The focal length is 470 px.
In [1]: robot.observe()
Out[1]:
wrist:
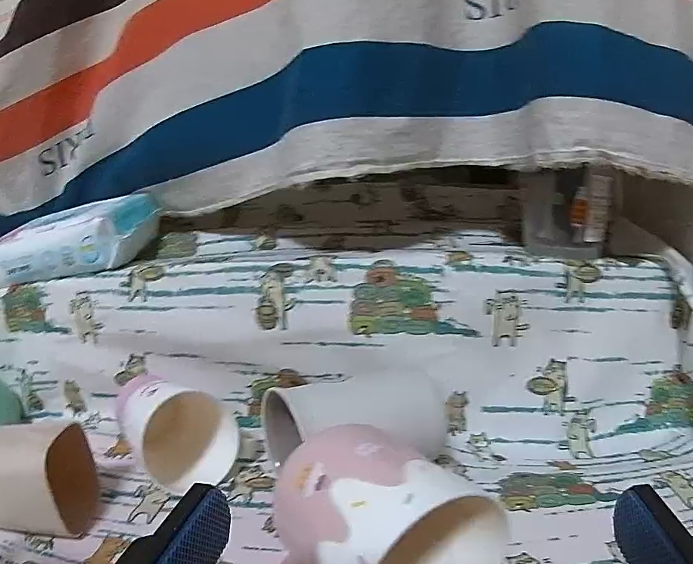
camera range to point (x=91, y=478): 11 inches
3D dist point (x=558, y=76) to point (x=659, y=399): 13 inches
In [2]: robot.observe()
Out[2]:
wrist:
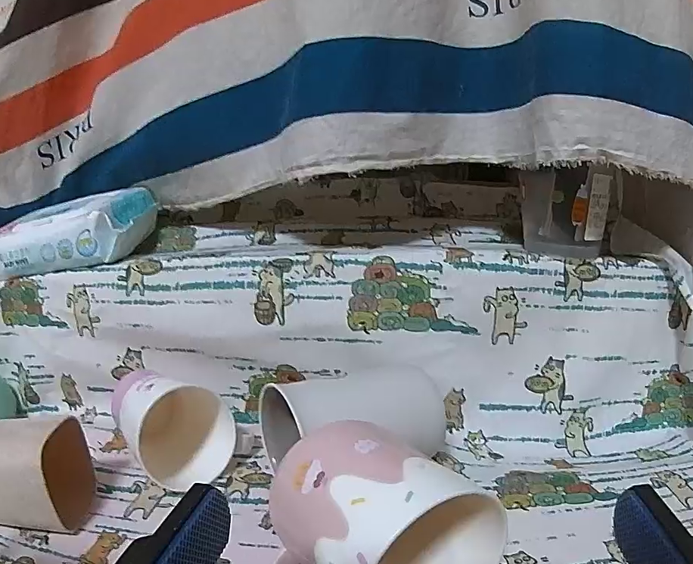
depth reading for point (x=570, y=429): 15 inches
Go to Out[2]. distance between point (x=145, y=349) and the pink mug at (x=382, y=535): 13 inches
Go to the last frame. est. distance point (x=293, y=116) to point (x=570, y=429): 14 inches
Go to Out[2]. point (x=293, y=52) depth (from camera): 14 inches
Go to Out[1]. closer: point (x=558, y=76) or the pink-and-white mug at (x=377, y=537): the pink-and-white mug at (x=377, y=537)
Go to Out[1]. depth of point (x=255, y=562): 9 inches
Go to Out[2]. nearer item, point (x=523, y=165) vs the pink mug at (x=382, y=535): the pink mug at (x=382, y=535)
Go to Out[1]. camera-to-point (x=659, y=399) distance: 15 inches
